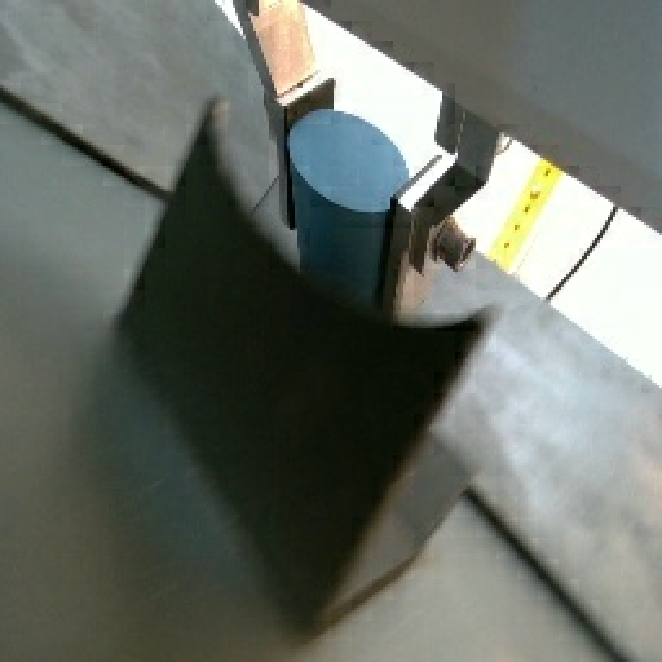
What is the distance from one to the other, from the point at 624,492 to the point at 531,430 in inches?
2.66

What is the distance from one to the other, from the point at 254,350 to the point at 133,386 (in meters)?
0.04

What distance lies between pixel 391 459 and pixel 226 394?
5.6 cm

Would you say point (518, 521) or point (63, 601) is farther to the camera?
point (518, 521)

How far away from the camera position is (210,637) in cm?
8.5

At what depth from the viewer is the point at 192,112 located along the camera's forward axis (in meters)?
0.41

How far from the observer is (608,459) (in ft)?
1.01

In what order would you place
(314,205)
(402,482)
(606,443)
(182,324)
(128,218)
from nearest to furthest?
(402,482) → (314,205) → (182,324) → (128,218) → (606,443)

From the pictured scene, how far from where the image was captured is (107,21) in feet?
1.11

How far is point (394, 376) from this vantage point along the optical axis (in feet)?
0.32

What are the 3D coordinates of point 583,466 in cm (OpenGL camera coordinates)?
(19.7, -7.6, -30.3)

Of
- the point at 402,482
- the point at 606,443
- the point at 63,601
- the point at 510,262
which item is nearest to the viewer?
the point at 63,601

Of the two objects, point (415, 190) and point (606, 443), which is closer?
point (415, 190)

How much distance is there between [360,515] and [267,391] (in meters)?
0.04

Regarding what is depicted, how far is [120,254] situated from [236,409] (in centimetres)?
13.1

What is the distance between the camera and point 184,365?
13.8 centimetres

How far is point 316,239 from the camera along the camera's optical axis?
122mm

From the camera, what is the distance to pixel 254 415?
120mm

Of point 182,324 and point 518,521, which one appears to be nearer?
point 182,324

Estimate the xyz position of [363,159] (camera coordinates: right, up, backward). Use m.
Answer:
(0.012, 0.040, -0.122)

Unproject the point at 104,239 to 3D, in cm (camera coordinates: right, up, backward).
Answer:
(-11.6, 3.8, -21.4)

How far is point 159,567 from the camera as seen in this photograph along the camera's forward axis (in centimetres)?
8.9

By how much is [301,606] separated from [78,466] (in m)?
0.06
